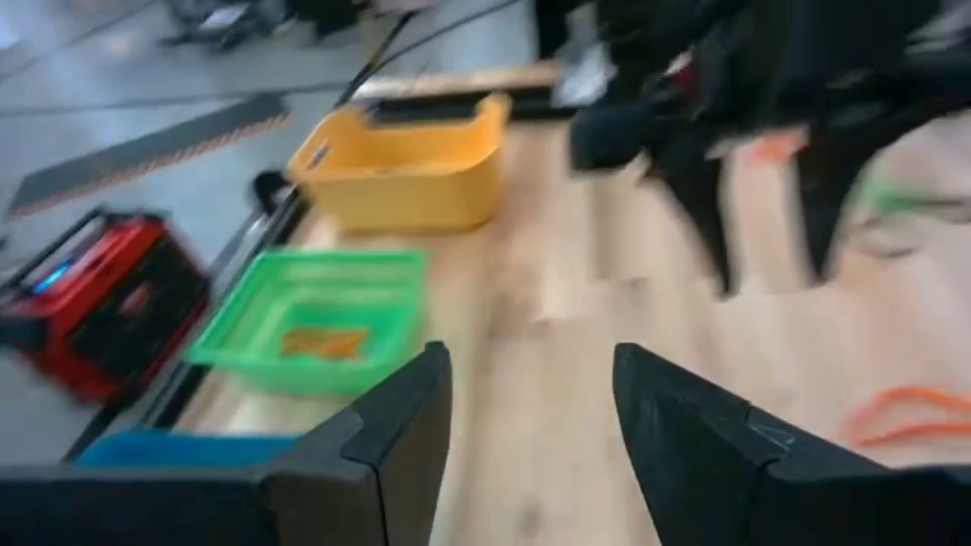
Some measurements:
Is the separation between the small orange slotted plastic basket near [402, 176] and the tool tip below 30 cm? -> no
